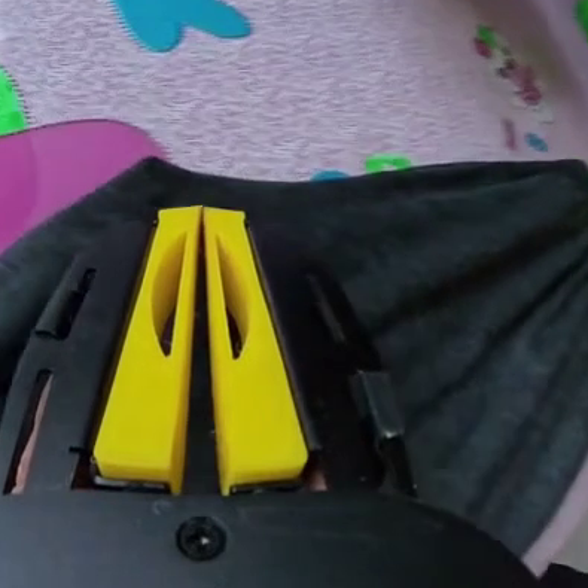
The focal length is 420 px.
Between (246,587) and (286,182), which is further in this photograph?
(286,182)

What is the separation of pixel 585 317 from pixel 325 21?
0.314 m

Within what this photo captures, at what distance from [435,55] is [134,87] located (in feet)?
0.901

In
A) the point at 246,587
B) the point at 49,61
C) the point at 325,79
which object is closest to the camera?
the point at 246,587

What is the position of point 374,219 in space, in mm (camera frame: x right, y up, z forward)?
(47, 42, 240)

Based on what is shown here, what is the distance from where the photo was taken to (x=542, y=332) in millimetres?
290

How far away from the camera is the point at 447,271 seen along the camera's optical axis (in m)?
0.252

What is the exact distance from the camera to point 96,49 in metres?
0.187

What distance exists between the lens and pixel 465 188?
289 millimetres

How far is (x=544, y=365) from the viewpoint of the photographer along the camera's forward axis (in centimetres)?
28.5

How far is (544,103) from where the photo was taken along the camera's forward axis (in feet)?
1.390

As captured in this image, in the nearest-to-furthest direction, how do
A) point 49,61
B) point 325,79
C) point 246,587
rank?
point 246,587, point 49,61, point 325,79

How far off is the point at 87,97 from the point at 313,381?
0.616ft

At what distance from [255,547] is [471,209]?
0.901ft

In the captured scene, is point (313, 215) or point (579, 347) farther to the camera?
point (579, 347)

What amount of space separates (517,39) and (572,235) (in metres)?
0.288

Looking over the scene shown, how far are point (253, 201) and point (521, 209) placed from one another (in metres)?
0.214

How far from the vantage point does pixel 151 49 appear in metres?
0.202

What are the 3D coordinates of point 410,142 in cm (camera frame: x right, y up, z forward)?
(8.7, 10.6, 28.8)

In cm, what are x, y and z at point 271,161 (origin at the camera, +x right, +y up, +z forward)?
(-1.1, 7.4, 22.9)

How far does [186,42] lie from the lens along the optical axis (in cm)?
21.4

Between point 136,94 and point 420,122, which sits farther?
point 420,122

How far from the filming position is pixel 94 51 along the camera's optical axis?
18.6 centimetres
